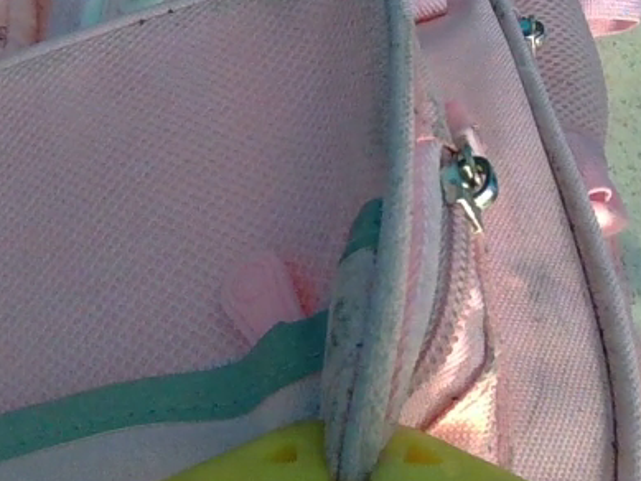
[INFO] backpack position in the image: (364,326)
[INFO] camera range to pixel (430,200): 9.7 cm
